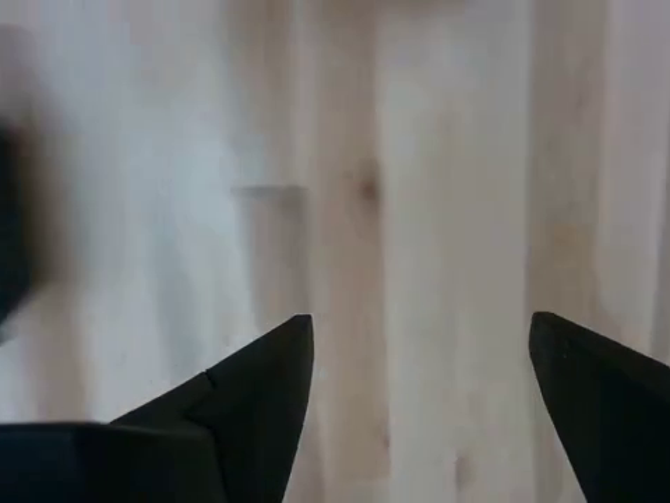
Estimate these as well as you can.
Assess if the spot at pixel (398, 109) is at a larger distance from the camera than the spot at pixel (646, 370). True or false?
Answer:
true
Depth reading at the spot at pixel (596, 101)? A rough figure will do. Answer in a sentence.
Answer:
It's roughly 10 inches from the lens.
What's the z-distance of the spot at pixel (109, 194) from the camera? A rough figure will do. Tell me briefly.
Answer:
Roughly 10 inches from the viewpoint.
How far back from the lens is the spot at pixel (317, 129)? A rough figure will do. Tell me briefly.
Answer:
10 inches from the camera.
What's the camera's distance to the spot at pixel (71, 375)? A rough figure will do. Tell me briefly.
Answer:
Close to 11 inches.
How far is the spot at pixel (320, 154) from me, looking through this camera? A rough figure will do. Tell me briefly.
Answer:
10 inches, roughly.
